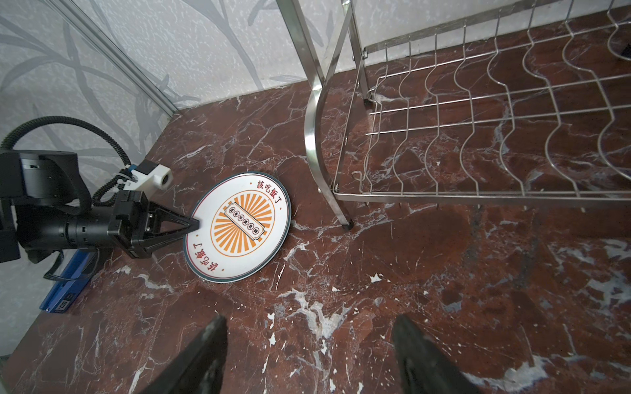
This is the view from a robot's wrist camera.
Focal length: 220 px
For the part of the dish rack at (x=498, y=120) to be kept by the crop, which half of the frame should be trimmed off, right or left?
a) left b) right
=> a
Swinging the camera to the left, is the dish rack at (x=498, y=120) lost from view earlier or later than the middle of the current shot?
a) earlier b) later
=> a
